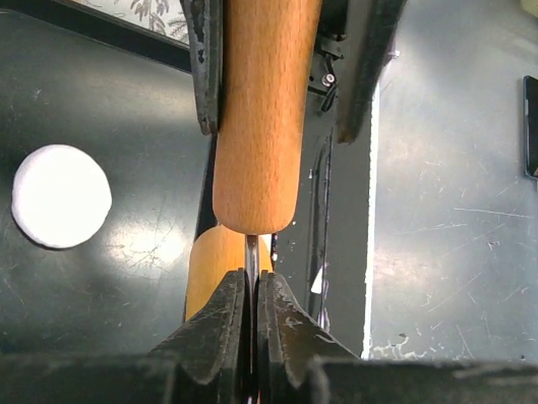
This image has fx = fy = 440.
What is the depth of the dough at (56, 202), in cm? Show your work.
Real span ≈ 8.1 cm
Opposite edges: (37, 242), (83, 151)
Span in pixels = √((83 - 37)² + (242 - 151)²) = 102 px
Depth = focal length × real span / span in pixels = 440 × 8.1 / 102 = 34.9 cm
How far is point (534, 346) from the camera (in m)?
0.626
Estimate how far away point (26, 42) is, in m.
0.368
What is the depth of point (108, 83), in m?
0.396
